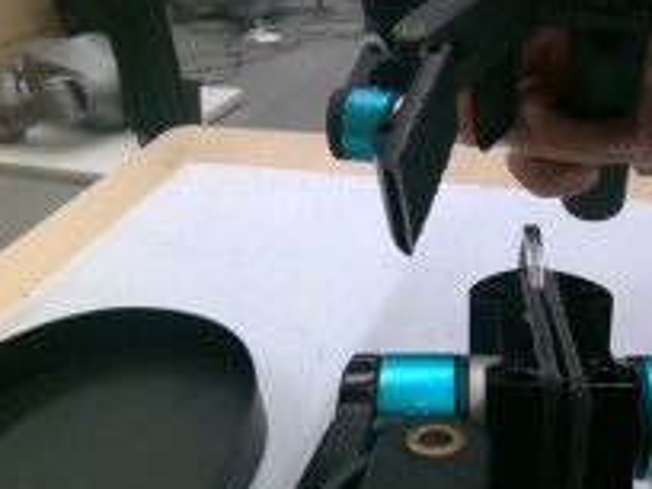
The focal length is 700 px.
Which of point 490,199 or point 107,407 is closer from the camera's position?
point 107,407

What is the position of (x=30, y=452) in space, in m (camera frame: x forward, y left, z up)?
(0.348, 0.135, -0.097)

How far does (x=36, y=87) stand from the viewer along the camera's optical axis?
2.269 meters

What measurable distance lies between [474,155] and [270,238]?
22.0 centimetres

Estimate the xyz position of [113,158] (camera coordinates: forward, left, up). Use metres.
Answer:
(2.142, 0.582, 0.238)

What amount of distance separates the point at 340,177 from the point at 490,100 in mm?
382

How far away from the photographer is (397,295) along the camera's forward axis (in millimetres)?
422

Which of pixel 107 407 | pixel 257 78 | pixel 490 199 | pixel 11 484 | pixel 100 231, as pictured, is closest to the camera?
pixel 11 484

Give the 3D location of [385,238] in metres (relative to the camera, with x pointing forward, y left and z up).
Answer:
(0.481, -0.042, 0.004)

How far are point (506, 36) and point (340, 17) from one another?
11.299 ft

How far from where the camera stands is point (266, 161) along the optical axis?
0.649 m

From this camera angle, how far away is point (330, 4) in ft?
11.937

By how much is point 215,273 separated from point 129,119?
3.380 ft

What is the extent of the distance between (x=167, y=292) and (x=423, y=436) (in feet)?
1.302

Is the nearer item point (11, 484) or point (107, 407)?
point (11, 484)

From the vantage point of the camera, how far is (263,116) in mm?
2455

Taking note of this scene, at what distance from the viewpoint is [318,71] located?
110.02 inches

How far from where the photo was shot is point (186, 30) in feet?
11.142

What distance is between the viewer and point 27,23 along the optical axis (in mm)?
3025

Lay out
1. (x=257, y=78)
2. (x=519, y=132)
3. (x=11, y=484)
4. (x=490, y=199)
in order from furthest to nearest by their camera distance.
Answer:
(x=257, y=78) > (x=490, y=199) > (x=11, y=484) > (x=519, y=132)

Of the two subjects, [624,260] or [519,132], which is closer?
[519,132]

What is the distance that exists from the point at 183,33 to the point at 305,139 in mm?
2866

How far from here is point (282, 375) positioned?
1.224 ft
